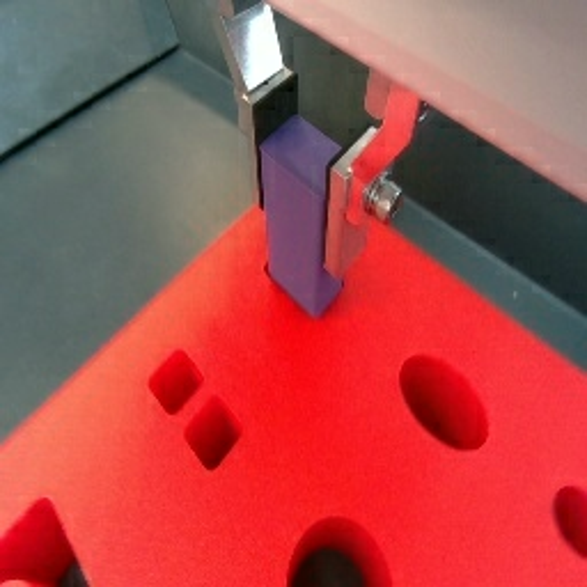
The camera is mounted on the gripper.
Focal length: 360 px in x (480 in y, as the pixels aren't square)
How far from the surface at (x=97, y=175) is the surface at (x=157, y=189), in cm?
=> Approx. 5.4 cm
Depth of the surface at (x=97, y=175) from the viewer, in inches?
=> Approx. 11.4 in
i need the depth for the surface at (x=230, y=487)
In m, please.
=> Approx. 0.132 m
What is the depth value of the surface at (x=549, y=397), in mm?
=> Approx. 147 mm
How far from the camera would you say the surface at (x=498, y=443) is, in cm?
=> Approx. 13.9 cm
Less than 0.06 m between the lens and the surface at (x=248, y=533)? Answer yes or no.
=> No
